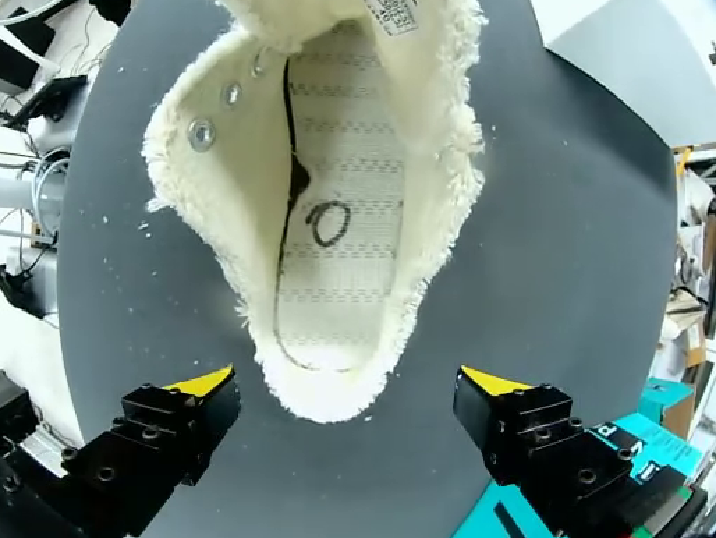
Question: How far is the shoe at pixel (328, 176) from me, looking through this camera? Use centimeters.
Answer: approximately 15.5 cm

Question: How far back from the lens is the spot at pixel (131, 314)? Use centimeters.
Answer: approximately 15.5 cm

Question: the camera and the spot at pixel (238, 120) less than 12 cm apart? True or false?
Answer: true

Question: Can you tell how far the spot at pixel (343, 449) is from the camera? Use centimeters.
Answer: approximately 18.3 cm

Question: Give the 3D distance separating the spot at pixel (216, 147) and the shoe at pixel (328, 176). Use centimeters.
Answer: approximately 7.9 cm

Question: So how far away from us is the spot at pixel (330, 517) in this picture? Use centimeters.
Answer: approximately 19.2 cm

